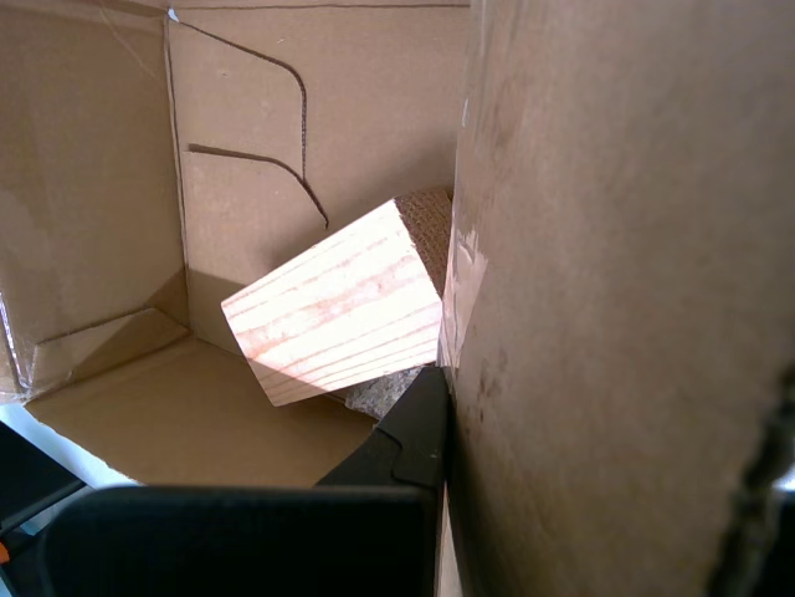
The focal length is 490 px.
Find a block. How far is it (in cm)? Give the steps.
Pixel: (345, 316)
Edges: (327, 239), (393, 371)
Span in pixels = √((393 − 327)² + (371 − 239)²) = 148 px
Physical span ≈ 6.1 cm
Depth = focal length × physical span / span in pixels = 490 × 6.1 / 148 = 20.2 cm
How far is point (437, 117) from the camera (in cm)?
20.2
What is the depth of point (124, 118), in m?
0.26
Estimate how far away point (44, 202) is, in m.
0.23
